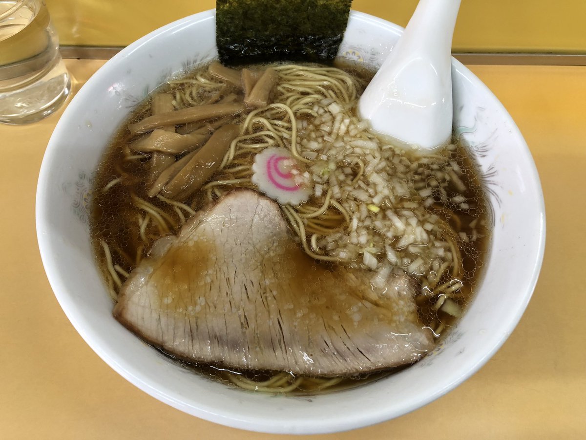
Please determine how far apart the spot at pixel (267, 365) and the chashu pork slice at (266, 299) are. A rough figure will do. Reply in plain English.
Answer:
Best guess: 26 millimeters.
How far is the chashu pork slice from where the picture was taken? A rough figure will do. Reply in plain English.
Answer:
It's 193 millimeters away.
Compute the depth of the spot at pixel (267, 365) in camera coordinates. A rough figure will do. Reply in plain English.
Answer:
I'd say 183 millimeters.
